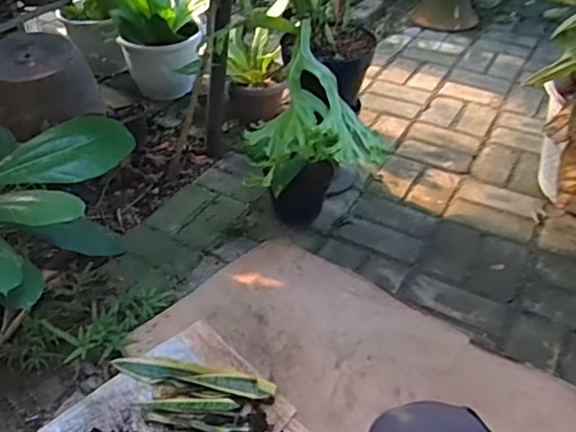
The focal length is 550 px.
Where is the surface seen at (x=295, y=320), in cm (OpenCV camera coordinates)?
(0.9, 20.7, 111.1)

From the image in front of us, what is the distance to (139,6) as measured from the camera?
1.665 m

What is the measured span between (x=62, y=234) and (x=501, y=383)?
84.1 centimetres

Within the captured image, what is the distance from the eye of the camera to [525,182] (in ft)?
5.133

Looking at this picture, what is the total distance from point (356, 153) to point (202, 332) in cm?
44.6

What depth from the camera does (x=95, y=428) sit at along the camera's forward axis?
91.7cm

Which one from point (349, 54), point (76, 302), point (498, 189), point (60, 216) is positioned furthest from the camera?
point (498, 189)

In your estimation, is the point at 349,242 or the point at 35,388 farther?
the point at 349,242

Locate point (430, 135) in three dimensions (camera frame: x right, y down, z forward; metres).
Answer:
(0.421, -0.246, 1.746)

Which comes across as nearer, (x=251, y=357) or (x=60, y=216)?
(x=60, y=216)

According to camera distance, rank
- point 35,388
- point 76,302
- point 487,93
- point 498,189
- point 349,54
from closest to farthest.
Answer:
point 35,388 → point 76,302 → point 349,54 → point 498,189 → point 487,93

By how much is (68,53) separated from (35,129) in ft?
0.701

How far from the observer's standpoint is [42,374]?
0.975 m

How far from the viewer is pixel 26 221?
0.828 m

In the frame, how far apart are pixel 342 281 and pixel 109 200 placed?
65.2cm

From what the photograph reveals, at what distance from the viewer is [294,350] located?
3.448ft

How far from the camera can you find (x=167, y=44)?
1699 mm

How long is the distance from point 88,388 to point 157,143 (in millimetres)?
875

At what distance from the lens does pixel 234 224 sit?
4.374 feet

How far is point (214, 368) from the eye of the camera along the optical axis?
0.996 metres

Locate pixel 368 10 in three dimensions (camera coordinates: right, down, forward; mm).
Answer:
(328, -881, 2417)

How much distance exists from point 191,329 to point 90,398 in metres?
0.221
